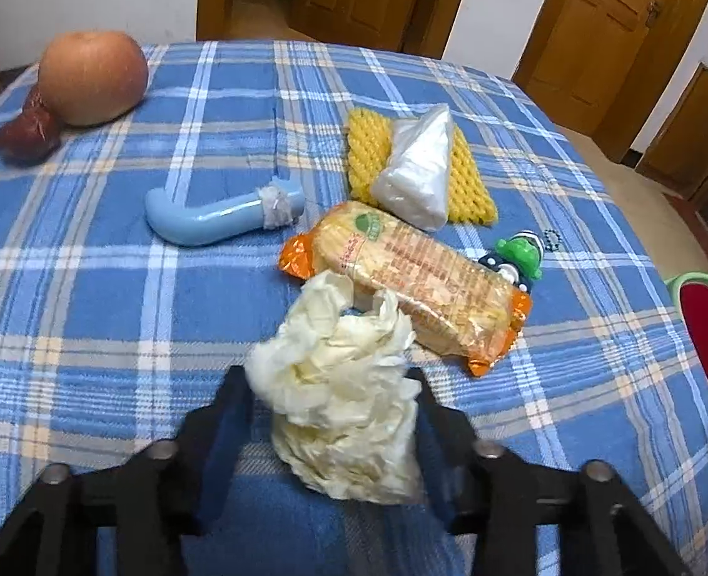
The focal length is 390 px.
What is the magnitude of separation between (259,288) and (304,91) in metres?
0.178

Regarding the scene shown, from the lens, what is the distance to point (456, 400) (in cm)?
14.3

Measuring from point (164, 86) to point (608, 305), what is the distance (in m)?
0.338

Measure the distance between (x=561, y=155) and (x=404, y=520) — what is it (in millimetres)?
315

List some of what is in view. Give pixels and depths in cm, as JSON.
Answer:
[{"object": "orange cracker packet", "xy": [417, 282], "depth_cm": 14.6}, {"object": "blue plaid tablecloth", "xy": [23, 301], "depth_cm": 12.0}, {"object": "green toy", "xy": [520, 257], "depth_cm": 17.7}, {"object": "round fruit", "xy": [95, 76], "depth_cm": 16.1}, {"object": "blue handle", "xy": [217, 220], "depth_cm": 15.2}, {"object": "crumpled pale yellow paper wad", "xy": [342, 395], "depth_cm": 9.4}]

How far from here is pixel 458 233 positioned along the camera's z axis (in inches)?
7.86

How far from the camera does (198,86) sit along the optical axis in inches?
9.38

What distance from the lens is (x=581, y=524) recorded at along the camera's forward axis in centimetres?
5.6

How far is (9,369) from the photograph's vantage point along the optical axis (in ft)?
0.338

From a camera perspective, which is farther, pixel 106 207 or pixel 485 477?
pixel 106 207

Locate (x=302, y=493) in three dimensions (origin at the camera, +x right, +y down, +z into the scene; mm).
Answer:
(-16, 66, 111)

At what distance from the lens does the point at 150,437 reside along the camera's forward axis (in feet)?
0.356

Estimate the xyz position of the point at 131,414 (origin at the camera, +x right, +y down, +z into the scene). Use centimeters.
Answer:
(-7.6, 4.4, 11.1)

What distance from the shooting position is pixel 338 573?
96 mm

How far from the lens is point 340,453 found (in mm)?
93

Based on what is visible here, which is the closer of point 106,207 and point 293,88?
point 106,207

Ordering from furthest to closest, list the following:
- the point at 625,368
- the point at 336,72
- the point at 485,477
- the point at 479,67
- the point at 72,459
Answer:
the point at 479,67
the point at 336,72
the point at 625,368
the point at 72,459
the point at 485,477

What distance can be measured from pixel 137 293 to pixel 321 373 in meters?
0.093
